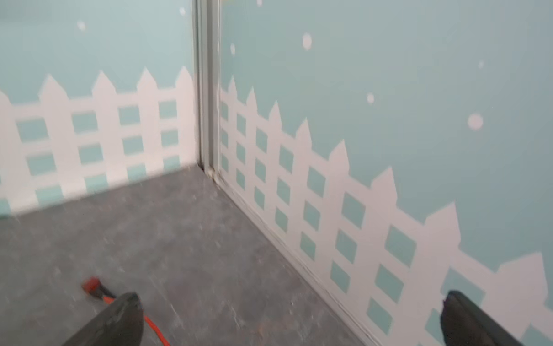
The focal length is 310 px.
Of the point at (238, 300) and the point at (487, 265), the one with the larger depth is the point at (238, 300).
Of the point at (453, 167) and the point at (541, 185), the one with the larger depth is the point at (453, 167).
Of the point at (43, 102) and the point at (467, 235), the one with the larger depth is the point at (43, 102).
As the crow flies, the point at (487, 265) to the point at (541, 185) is 74 mm.
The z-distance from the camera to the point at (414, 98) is 248 mm.
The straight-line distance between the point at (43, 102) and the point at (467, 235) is 523 mm.
